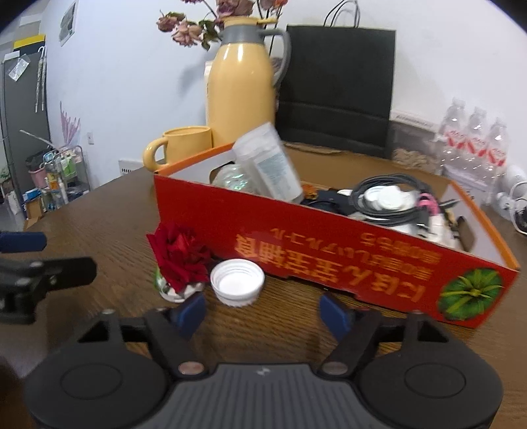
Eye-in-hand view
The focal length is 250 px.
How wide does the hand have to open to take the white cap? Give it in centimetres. Approximately 4.1 centimeters.
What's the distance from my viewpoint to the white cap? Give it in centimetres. Approximately 18.7 centimeters.
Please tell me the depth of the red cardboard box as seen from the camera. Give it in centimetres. Approximately 16.8 centimeters.
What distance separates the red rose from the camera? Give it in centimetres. Approximately 17.4 centimeters.
